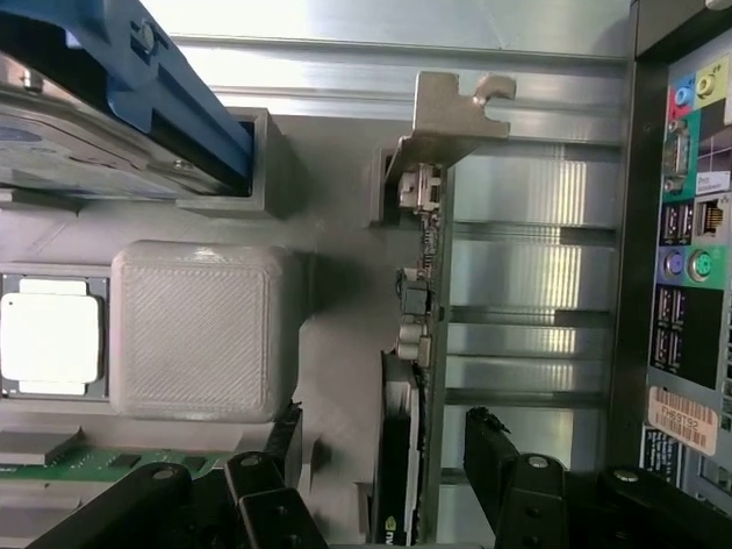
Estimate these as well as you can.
From this vantage point, how far off is the spot at (629, 143), in millimetres? Number only. Answer: 203
How far is the spot at (183, 383) from where the picture was taken, in millimetres? Number only. Answer: 70
Compare the depth of the spot at (246, 193) and the spot at (478, 187). Which is farther? Answer: spot at (478, 187)
Estimate, in the real 3D scene, the distance from the spot at (295, 135) to the spot at (183, 383). Measure in millimetres. Number only. Answer: 159
Please report the distance between the lens and the spot at (77, 504). Measure in millimetres. Number only. Answer: 208
What depth does the camera see the spot at (585, 460) at, in millimetres? Number only. Answer: 221
